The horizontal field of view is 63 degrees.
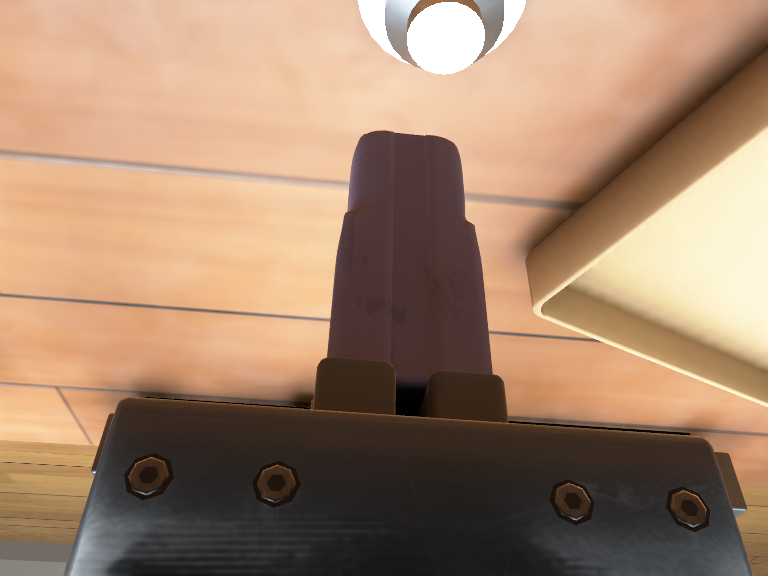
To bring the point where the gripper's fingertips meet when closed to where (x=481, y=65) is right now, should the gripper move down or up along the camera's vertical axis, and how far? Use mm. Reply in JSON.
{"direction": "up", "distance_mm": 45}

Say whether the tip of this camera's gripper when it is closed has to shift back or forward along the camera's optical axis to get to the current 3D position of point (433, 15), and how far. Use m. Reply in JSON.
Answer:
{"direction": "forward", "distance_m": 0.029}

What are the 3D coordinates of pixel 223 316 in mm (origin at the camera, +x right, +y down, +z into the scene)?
(-79, 14, 310)

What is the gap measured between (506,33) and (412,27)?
4.0 cm

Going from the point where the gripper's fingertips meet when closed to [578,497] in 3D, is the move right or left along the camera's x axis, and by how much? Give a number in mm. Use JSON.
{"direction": "right", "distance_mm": 17}

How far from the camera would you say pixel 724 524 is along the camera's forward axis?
2.68 inches

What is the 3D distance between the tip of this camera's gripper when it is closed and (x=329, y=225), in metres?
0.133

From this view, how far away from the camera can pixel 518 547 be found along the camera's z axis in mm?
64

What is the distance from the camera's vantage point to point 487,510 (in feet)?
0.217

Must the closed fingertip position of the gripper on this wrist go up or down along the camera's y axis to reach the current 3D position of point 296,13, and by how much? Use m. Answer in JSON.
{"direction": "up", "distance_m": 0.056}

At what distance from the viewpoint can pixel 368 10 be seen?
18.2 cm

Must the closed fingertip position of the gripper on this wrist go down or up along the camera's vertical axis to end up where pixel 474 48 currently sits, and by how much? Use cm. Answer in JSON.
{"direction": "up", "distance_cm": 3.7}

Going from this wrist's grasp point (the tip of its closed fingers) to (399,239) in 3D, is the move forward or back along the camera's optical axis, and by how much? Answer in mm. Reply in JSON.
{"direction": "back", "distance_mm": 24}

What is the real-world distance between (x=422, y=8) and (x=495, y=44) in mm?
40

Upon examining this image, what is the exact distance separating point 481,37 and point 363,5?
0.040 m

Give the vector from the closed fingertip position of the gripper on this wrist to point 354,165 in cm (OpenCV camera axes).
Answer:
(-0.9, 0.2, -1.2)

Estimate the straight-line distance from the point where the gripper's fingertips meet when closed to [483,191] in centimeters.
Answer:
11.9

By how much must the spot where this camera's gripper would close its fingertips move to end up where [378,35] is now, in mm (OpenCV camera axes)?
(-6, -50, 60)

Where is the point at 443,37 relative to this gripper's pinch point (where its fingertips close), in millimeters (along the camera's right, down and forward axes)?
(11, -39, 34)

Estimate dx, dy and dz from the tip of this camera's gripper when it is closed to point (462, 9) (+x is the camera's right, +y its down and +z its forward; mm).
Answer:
(15, -44, 28)
